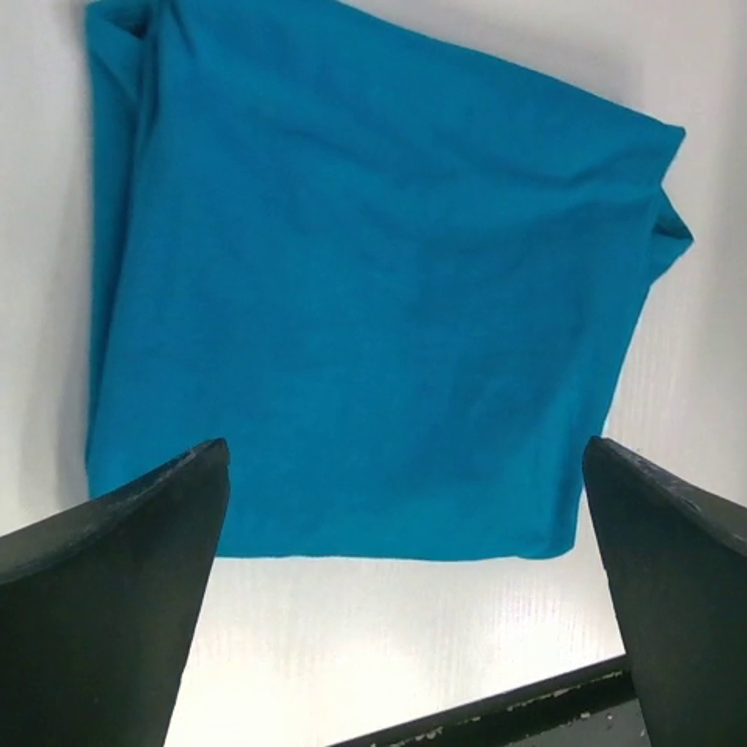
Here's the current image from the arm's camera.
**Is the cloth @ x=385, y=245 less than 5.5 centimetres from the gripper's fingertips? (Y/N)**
N.

